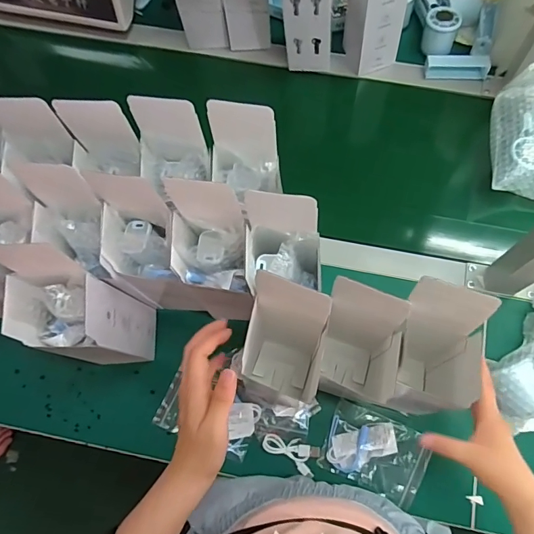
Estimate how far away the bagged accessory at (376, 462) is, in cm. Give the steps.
Edges: (329, 428), (424, 476)
Physical span ≈ 13.3 cm
Apparent span = √((424 − 329)² + (476 − 428)²) = 106 px
Focal length ≈ 420 px
Depth = focal length × physical span / apparent span = 420 × 13.3 / 106 = 52.7 cm
